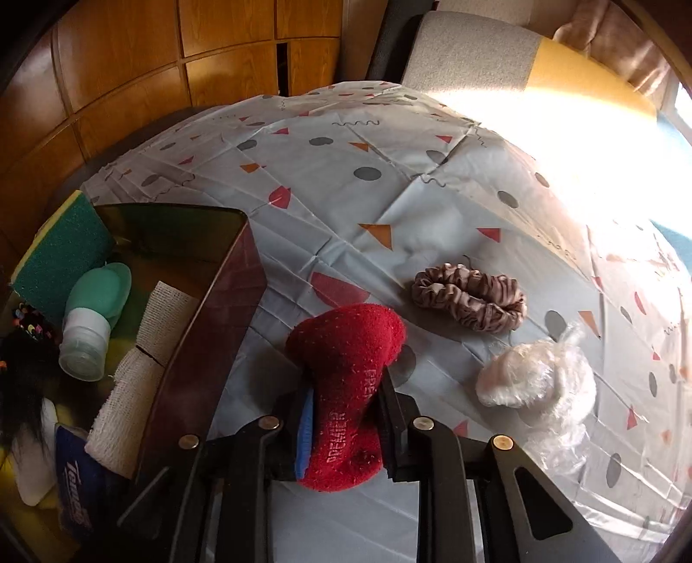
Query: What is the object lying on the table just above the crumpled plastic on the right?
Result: a brown scrunchie
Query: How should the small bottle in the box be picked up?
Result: Grip its sides gently without squeezing hard
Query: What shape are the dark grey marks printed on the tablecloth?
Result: They are round dots.
Query: camera to the red fuzzy sock at <350, 342> distance pls
In cm, please. Tell me briefly.
Result: Maybe 10.3cm.
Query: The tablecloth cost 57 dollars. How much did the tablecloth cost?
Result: 57 dollars
